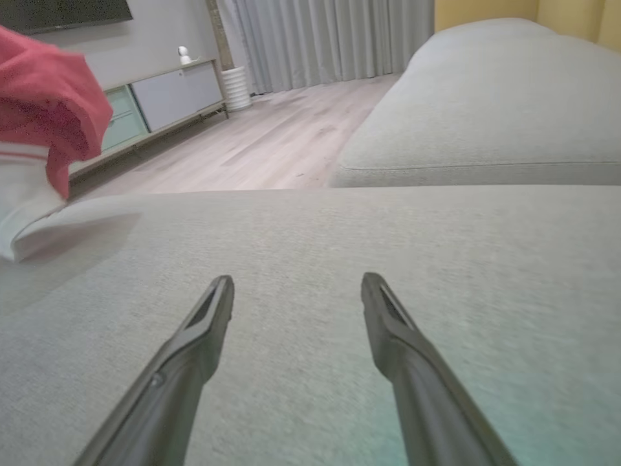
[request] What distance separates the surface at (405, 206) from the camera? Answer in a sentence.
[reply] The surface at (405, 206) appears at a camera distance of 0.9 feet.
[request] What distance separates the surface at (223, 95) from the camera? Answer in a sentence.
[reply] The surface at (223, 95) appears at a camera distance of 9.4 feet.
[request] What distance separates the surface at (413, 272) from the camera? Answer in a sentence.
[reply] The surface at (413, 272) appears at a camera distance of 0.6 feet.
